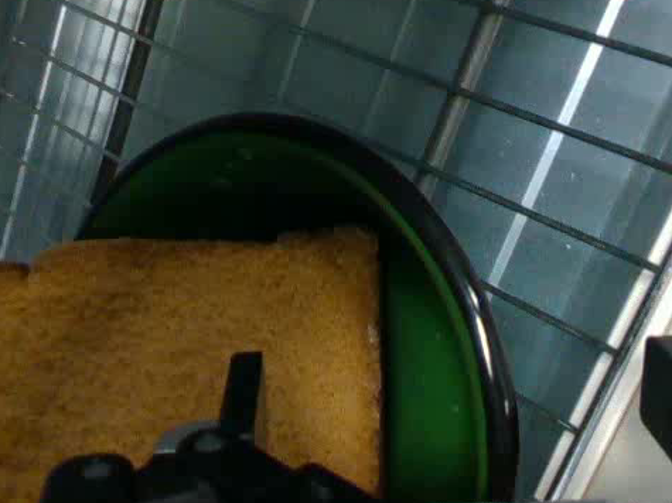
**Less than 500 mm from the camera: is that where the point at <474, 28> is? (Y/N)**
Y

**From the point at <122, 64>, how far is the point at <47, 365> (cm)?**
They're about 20.0 cm apart.

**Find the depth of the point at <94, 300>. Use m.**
I'd say 0.261 m.

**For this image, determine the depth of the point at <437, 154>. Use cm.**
About 31.3 cm.

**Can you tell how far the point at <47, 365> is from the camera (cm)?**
25.9 cm, roughly.

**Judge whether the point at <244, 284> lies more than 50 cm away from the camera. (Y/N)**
N

